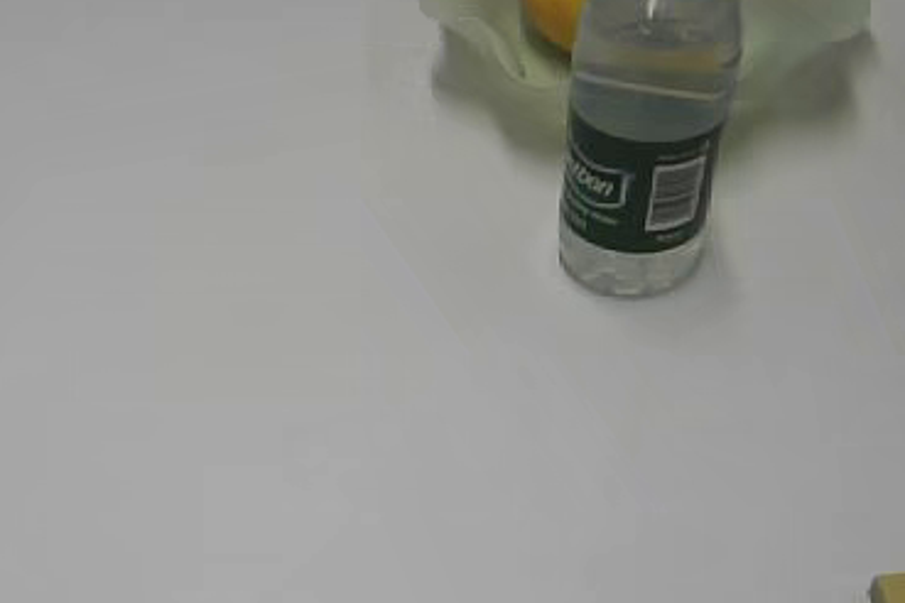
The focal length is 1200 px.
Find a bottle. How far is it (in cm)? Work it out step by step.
Pixel: (658, 50)
Edge pixels: (573, 83), (732, 95)
Size in pixels = √((732 - 573)² + (95 - 83)²) = 159 px
Real size ≈ 5.6 cm
Distance from the camera = focal length · real size / size in pixels = 1200 · 5.6 / 159 = 42.3 cm
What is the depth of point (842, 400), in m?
0.448
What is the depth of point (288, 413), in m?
0.458
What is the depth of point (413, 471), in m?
0.437
